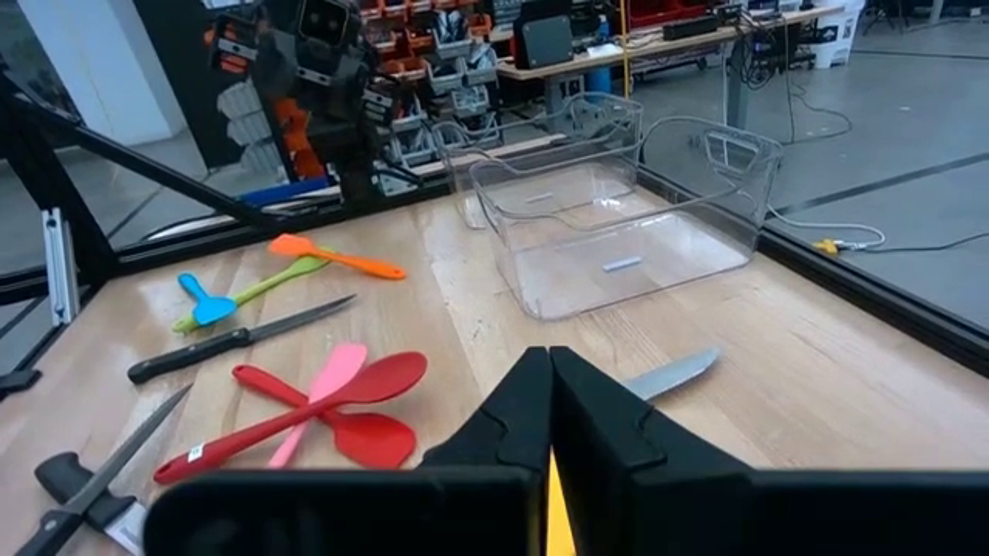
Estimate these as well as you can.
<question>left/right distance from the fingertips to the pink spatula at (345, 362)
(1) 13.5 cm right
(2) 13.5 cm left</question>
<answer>(2)</answer>
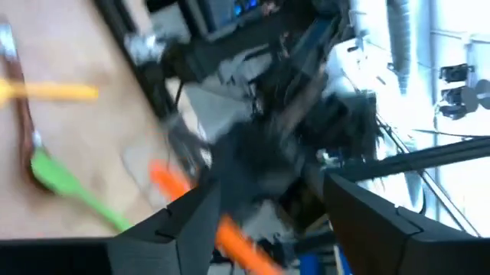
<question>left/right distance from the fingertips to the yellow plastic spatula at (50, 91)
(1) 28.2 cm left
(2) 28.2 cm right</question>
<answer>(1)</answer>
